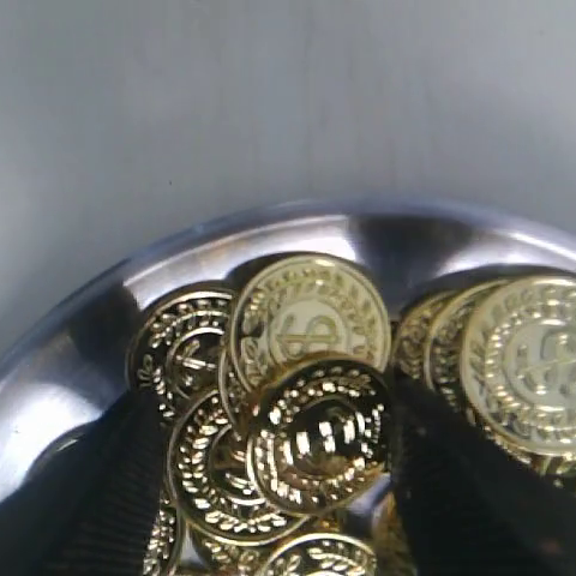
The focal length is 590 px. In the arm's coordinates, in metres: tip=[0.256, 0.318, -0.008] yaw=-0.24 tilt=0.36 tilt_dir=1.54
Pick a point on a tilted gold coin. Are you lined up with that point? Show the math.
Tilted gold coin: at (318, 436)
Spot straight below the gripper: (273, 430)
Error right in the image ≈ 0.009 m
Error up in the image ≈ 0.000 m
Image right, in the arm's axes = (cos(yaw), sin(yaw)) = (cos(-0.24), sin(-0.24)) = (0.971, -0.238)
Image up, in the arm's axes = (-sin(yaw), cos(yaw)) = (0.238, 0.971)
Move = error right × image right + error up × image up = 0.009 × (0.971, -0.238) + 0.000 × (0.238, 0.971) = (0.009, -0.002) m
New position = tip + move = (0.256, 0.318) + (0.009, -0.002) = (0.265, 0.316) m
Length of the move = √(0.009² + (-0.002)²) = 0.009 m
Lined up (within 0.02 m)? 0.009 < 0.02, so yes
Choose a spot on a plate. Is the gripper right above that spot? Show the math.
Plate: at (41, 384)
Spot straight below the gripper: (273, 430)
Error right in the image ≈ -0.050 m
Error up in the image ≈ 0.006 m
Image right, in the arm's axes = (cos(yaw), sin(yaw)) = (cos(-0.24), sin(-0.24)) = (0.971, -0.238)
Image up, in the arm's axes = (-sin(yaw), cos(yaw)) = (0.238, 0.971)
Move = error right × image right + error up × image up = -0.050 × (0.971, -0.238) + 0.006 × (0.238, 0.971) = (-0.047, 0.018) m
New position = tip + move = (0.256, 0.318) + (-0.047, 0.018) = (0.209, 0.336) m
Length of the move = √((-0.047)² + 0.018²) = 0.050 m
Lined up (within 0.02 m)? 0.050 ≥ 0.02, so no
